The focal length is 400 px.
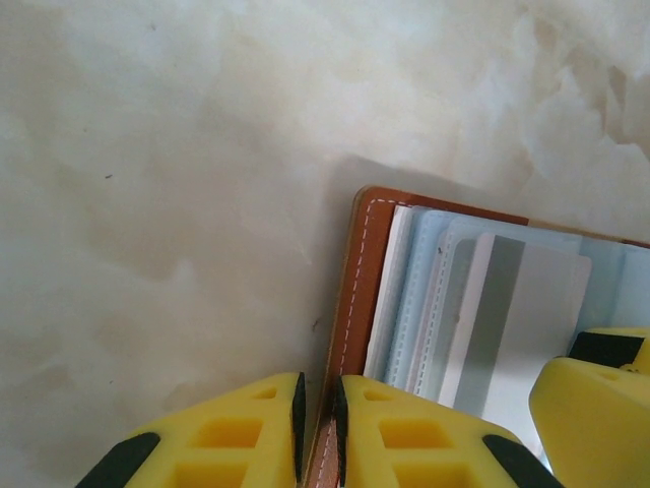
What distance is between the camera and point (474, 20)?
0.336ft

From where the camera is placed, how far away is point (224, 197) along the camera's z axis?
3.36 inches

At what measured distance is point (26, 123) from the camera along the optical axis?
69mm

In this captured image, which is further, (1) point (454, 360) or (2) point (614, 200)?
(2) point (614, 200)

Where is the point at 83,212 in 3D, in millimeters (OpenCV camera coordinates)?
(-44, -7, 75)

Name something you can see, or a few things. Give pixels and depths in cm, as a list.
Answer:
- card holder (358, 295): 9.4 cm

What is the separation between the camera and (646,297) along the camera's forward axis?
13.7 cm

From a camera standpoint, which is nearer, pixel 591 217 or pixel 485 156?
pixel 485 156

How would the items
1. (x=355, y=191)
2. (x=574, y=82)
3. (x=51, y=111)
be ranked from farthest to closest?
(x=574, y=82)
(x=355, y=191)
(x=51, y=111)

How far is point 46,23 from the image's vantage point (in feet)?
0.223

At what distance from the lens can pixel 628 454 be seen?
0.070 m

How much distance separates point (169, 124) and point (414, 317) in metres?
0.069

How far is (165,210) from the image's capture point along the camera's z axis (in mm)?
81

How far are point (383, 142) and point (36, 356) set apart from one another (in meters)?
0.087

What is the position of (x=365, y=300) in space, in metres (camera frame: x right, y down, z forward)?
(0.011, 0.013, 0.095)

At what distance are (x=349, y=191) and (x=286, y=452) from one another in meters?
0.058

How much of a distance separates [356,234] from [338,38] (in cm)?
4.4

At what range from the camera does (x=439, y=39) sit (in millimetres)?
99
